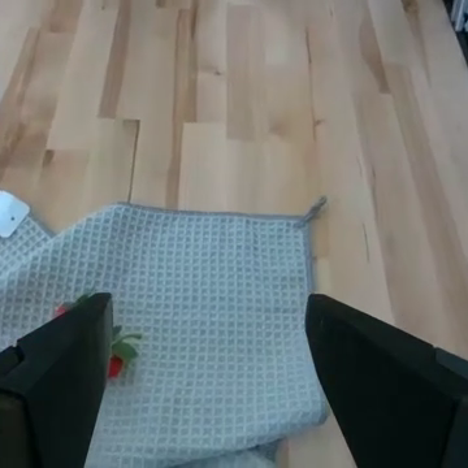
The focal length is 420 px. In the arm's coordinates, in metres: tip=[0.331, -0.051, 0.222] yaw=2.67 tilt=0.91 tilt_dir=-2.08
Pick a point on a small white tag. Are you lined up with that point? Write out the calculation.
Small white tag: pixel (3, 212)
Where the gripper would land if lowered vertically: (175, 427)
Error right in the image: about -0.147 m
Error up in the image: about 0.167 m
Image right, in the arm's axes = (cos(yaw), sin(yaw)) = (cos(2.67), sin(2.67)) = (-0.891, 0.454)
Image up, in the arm's axes = (-sin(yaw), cos(yaw)) = (-0.454, -0.891)
Move = error right * image right + error up * image up = -0.147 * (-0.891, 0.454) + 0.167 * (-0.454, -0.891) = (0.055, -0.216) m
Goal = tip + move = (0.331, -0.051) + (0.055, -0.216) = (0.386, -0.267) m
Length of the move = sqrt(0.055^2 + (-0.216)^2) = 0.223 m
Lined up (within 0.02 m)? 0.223 >= 0.02, so no
